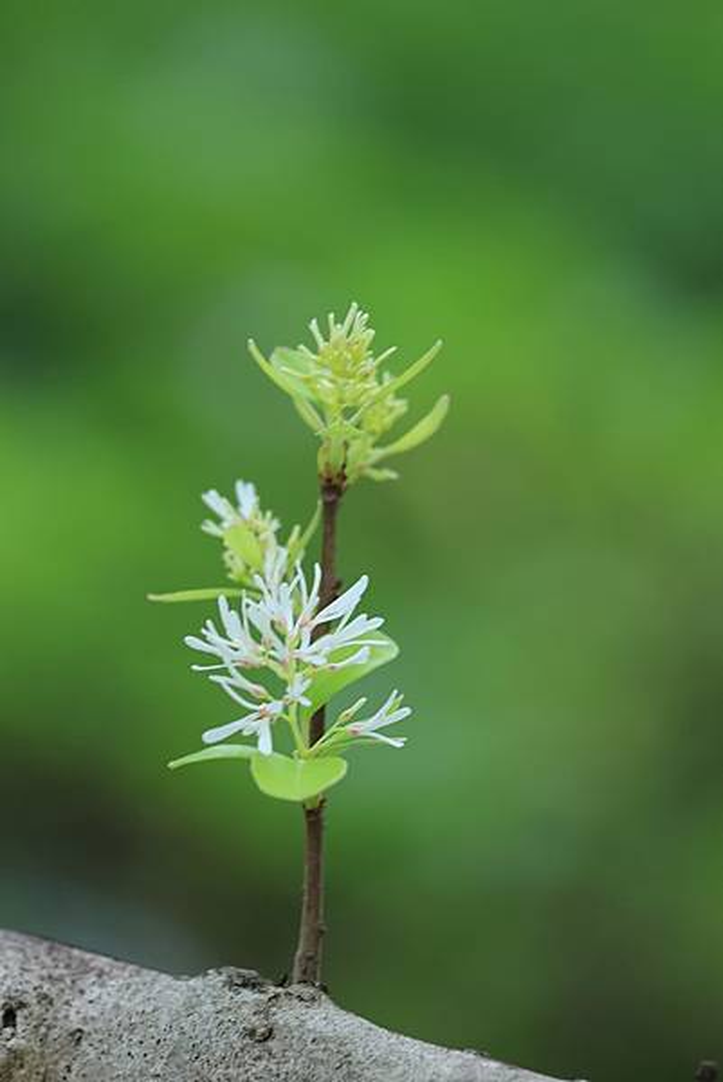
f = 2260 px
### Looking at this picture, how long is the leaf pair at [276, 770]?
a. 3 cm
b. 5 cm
a

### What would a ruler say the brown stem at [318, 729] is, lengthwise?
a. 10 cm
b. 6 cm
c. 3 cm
a

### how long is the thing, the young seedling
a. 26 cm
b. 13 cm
b

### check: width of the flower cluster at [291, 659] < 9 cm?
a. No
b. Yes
b

